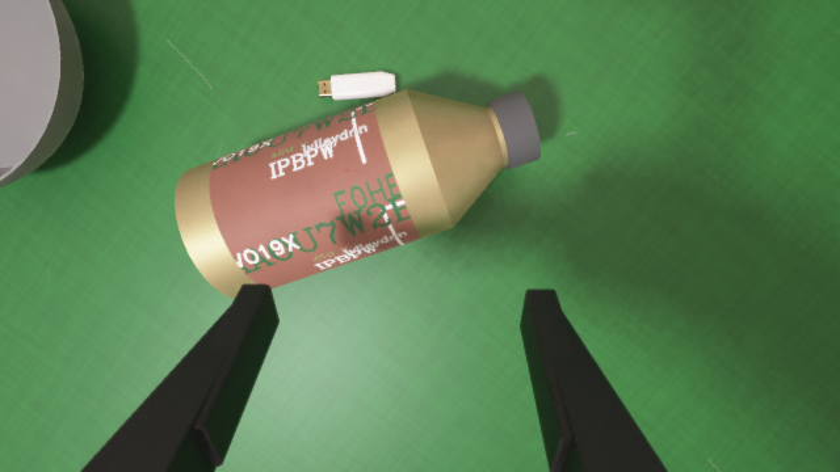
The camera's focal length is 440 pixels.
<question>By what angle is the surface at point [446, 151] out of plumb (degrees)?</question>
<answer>58 deg</answer>
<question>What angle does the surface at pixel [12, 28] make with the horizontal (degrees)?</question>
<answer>0 deg</answer>
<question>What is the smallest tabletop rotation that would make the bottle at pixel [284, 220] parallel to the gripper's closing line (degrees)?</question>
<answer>20 deg</answer>
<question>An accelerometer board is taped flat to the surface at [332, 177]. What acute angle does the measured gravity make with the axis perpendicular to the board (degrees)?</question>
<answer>5 deg</answer>
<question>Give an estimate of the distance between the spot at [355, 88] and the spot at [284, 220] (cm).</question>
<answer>8.4 cm</answer>
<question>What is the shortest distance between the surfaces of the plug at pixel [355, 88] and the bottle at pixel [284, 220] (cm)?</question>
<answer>1.7 cm</answer>
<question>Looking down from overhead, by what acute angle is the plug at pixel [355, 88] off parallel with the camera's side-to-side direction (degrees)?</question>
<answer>3 deg</answer>
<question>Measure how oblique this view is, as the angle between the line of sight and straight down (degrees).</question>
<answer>6 deg</answer>
